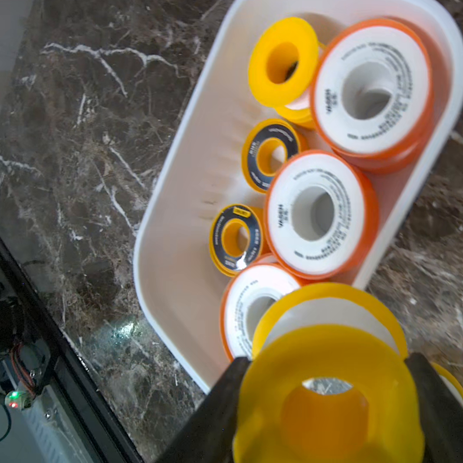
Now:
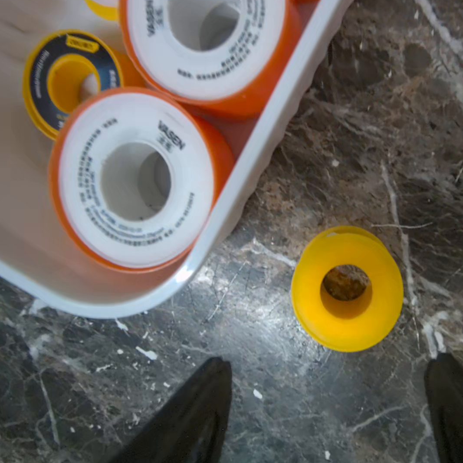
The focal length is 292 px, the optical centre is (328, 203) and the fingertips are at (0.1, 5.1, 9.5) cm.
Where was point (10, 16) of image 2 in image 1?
[206, 198]
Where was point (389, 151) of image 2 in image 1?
[462, 296]
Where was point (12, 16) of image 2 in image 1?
[207, 197]
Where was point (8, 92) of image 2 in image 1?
[200, 238]
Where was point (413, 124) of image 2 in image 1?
out of view
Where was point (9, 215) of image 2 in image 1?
[197, 328]
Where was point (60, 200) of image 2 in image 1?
[223, 326]
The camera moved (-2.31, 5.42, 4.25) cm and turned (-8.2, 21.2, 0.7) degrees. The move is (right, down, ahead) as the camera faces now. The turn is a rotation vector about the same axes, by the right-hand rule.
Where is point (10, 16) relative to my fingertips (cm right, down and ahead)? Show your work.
In image 1: (206, 198)
Lens distortion: small, but non-square pixels can throw off triangulation
Estimated depth ≈ 14.9 cm
Right of the camera ≈ -16.3 cm
Down from the camera ≈ -8.9 cm
From the fingertips = (right, down, depth) - fingertips = (-16.3, -8.9, 14.9) - (0.1, 5.1, 9.5) = (-16.4, -14.0, 5.4) cm
Between the fingers? no
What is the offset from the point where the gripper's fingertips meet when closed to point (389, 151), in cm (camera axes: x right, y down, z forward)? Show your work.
In image 1: (462, 296)
Lens distortion: small, but non-square pixels can throw off triangulation
Estimated depth ≈ 16.9 cm
Right of the camera ≈ 3.5 cm
Down from the camera ≈ -2.8 cm
From the fingertips = (right, down, depth) - fingertips = (3.5, -2.8, 16.9) - (0.1, 5.1, 9.5) = (3.4, -7.9, 7.4) cm
Between the fingers? no
